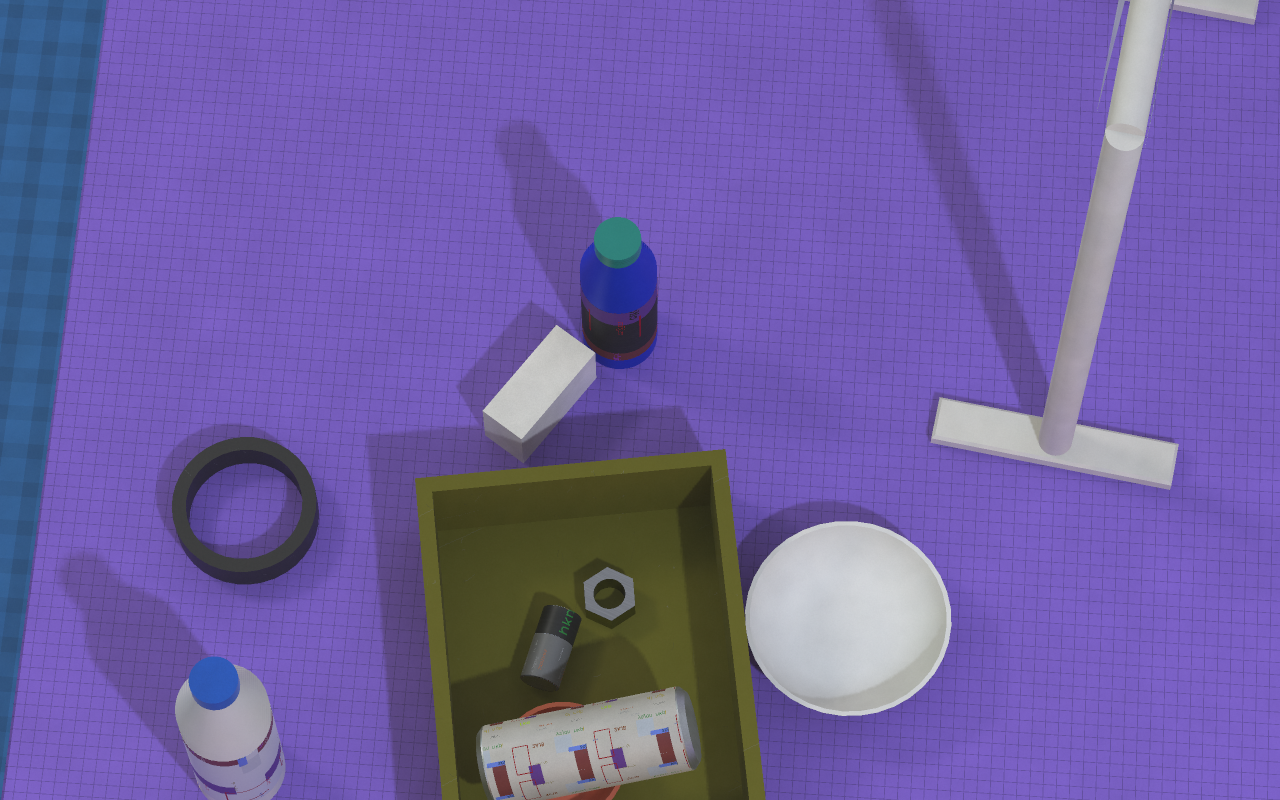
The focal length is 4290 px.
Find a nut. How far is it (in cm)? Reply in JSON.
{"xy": [604, 582], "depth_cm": 278.7}
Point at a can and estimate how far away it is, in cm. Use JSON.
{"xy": [589, 746], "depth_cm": 265.8}
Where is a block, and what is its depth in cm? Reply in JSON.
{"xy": [539, 394], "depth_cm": 280.6}
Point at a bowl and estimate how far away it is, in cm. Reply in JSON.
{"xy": [848, 618], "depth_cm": 278.7}
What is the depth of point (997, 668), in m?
2.778
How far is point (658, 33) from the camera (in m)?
2.954
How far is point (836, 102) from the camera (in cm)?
293.3
